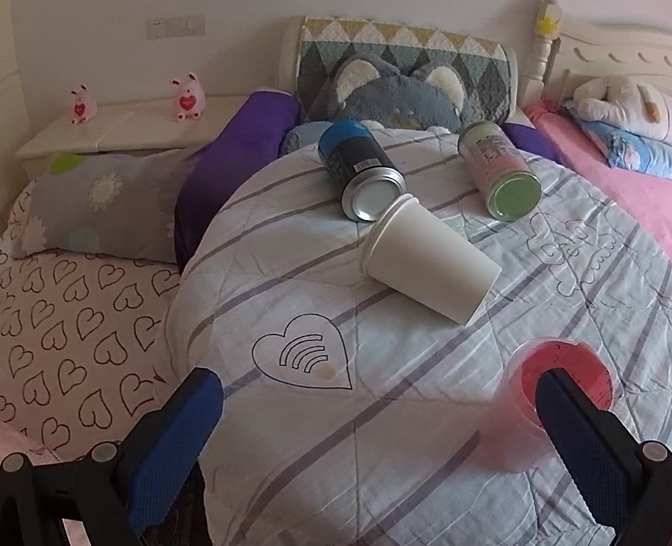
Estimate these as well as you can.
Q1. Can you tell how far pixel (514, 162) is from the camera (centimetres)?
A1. around 35.3 cm

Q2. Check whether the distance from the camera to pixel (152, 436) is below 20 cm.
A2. yes

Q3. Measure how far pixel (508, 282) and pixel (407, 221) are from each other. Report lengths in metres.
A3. around 0.122 m

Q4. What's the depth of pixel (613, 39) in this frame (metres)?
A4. around 0.891 m

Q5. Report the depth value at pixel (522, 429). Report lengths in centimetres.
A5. around 16.5 cm

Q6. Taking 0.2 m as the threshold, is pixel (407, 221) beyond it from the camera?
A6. yes

